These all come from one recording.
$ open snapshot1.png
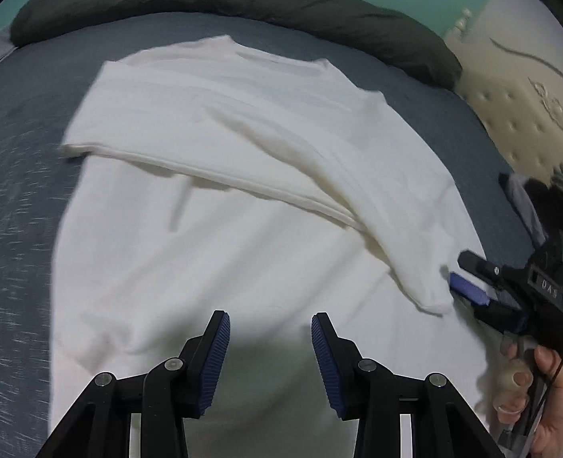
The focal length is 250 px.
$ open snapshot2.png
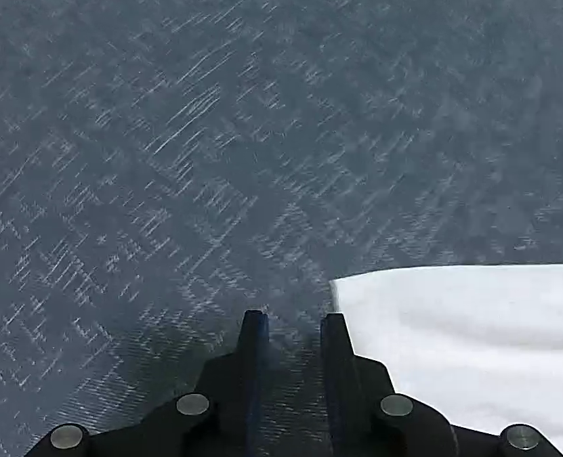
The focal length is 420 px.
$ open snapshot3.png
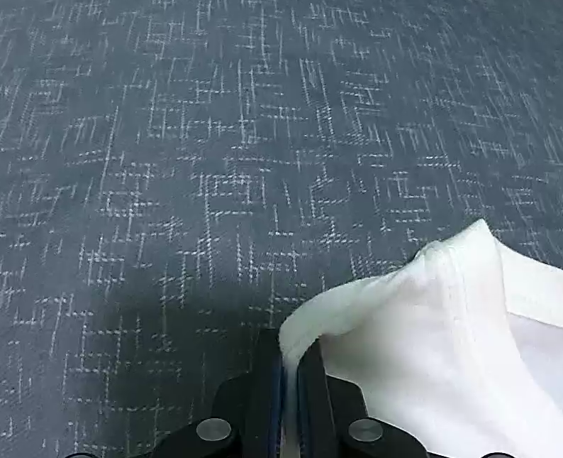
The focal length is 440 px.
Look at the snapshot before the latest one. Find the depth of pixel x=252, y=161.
The camera is 0.198 metres from pixel x=252, y=161.

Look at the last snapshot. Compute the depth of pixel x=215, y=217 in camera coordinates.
The camera is 0.149 metres from pixel x=215, y=217.

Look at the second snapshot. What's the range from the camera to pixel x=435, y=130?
Pixel x=435, y=130 sits about 0.208 metres away.

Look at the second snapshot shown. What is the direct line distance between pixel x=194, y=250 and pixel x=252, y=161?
I get 0.052 metres.

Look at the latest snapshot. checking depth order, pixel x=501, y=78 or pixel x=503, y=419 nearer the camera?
Pixel x=503, y=419 is closest.

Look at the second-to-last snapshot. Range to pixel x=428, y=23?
The depth is 0.245 metres.

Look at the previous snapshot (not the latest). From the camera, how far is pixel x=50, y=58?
I'd estimate 0.217 metres.

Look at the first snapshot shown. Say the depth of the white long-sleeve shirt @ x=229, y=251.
The depth is 0.133 metres.

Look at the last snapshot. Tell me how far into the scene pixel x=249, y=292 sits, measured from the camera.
0.138 metres from the camera.

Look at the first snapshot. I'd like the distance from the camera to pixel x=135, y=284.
The depth is 0.110 metres.

